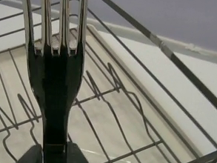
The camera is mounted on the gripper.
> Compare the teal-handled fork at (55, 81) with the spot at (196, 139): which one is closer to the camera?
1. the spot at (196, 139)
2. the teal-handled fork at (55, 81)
2.
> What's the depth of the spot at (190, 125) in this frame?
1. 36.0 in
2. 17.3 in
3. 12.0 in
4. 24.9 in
2.
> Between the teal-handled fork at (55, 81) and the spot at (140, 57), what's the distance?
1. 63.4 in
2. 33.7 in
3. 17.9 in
3.
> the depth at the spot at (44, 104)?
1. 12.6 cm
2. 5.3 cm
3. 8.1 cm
1.
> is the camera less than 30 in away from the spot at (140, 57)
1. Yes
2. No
1.
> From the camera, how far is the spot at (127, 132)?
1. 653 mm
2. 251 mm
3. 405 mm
3.
